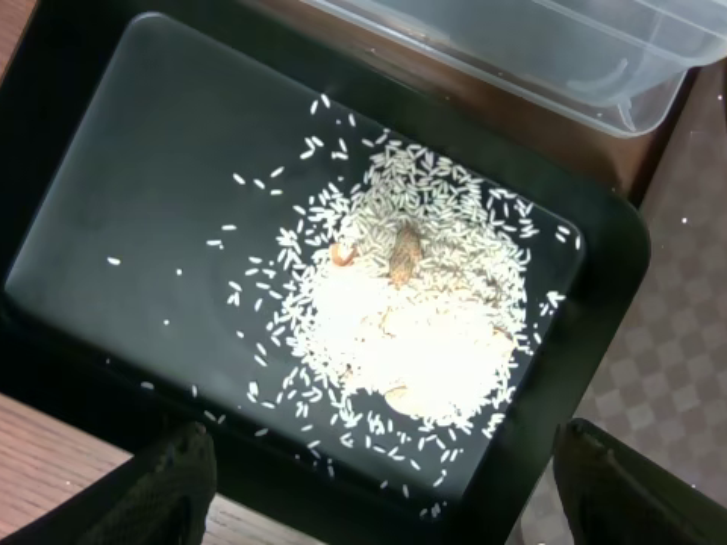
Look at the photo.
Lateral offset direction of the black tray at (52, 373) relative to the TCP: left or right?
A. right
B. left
B. left
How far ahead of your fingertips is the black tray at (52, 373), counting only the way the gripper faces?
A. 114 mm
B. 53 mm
A. 114 mm
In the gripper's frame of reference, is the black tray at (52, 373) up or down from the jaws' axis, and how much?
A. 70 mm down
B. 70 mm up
A. 70 mm down
